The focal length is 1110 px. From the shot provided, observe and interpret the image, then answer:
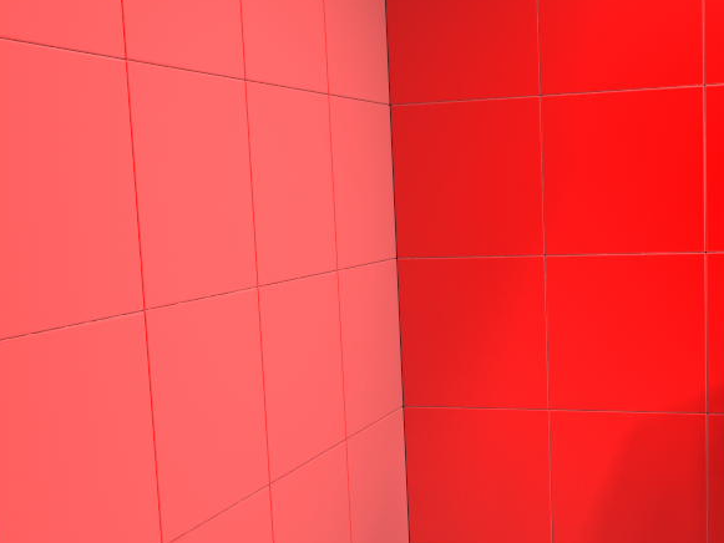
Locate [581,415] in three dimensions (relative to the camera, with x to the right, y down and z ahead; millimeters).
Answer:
(702, 460, 3482)

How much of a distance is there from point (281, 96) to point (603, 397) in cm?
141

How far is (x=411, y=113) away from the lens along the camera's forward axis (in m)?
3.61

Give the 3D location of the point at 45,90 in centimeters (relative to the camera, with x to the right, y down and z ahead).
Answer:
(-56, -32, 202)

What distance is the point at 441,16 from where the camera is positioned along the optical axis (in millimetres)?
3548

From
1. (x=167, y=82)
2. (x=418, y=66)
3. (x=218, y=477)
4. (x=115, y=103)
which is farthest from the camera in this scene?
(x=418, y=66)

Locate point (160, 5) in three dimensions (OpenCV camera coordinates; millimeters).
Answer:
(-417, -551, 2372)

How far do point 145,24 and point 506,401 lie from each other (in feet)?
5.92

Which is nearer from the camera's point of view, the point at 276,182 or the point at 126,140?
the point at 126,140

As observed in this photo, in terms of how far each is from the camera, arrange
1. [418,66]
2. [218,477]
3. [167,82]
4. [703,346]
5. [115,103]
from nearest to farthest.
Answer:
[115,103] → [167,82] → [218,477] → [703,346] → [418,66]

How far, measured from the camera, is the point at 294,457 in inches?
115

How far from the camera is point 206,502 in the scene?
2.49 metres

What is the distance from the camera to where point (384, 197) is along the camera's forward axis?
11.7 feet

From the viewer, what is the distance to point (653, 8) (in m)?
3.30

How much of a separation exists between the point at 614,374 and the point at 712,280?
0.42m

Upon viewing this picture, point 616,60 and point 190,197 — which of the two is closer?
point 190,197

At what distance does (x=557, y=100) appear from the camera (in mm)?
3431

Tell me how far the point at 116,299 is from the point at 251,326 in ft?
1.84

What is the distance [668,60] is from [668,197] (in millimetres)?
409

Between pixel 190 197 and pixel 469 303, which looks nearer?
pixel 190 197

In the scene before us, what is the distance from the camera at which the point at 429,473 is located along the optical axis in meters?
3.69

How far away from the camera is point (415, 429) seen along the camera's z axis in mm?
3698

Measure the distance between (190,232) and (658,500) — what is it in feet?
5.94
